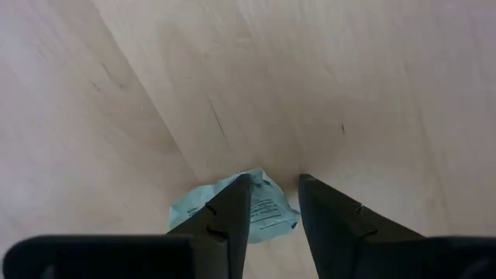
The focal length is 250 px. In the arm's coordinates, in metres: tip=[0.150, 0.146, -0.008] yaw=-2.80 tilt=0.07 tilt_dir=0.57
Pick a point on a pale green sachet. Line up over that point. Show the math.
Pale green sachet: at (259, 208)
Going straight down, the gripper lands at: (274, 182)
Error right in the picture ≈ -0.006 m
Error up in the picture ≈ -0.013 m
Picture right, in the arm's axes = (cos(yaw), sin(yaw)) = (cos(-2.80), sin(-2.80)) = (-0.942, -0.335)
Picture up, in the arm's axes = (-sin(yaw), cos(yaw)) = (0.335, -0.942)
Move = error right × picture right + error up × picture up = -0.006 × (-0.942, -0.335) + (-0.013) × (0.335, -0.942) = (0.001, 0.014) m
Goal = tip + move = (0.150, 0.146) + (0.001, 0.014) = (0.151, 0.160) m
Length of the move = √(0.001² + 0.014²) = 0.014 m
Lined up before moving (within 0.02 m)? 0.014 < 0.02, so yes
